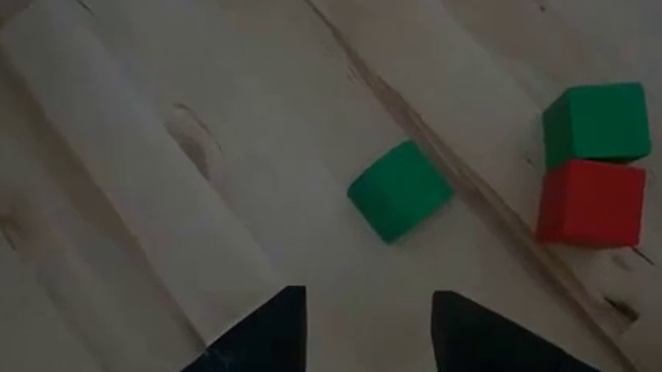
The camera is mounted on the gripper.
[request] If I'm looking through this camera, how far away is point 559,240 (mm)?
[reply] 217
[request] Distance between point 526,360 and point 338,236 please
I need it in mm.
[reply] 163
[request] How far back from the lens is point 30,21 (mm)?
[reply] 261
[request] Is point 344,300 at a shallower depth than point 526,360? (yes/no)
[reply] no
[request] Looking at this photo, what's the depth of point 338,236 (mm)?
[reply] 232
